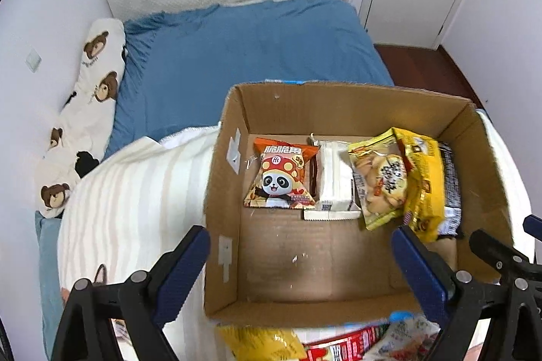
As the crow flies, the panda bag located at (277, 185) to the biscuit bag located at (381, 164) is 13.3cm.
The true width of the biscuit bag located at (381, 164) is 7.3cm.
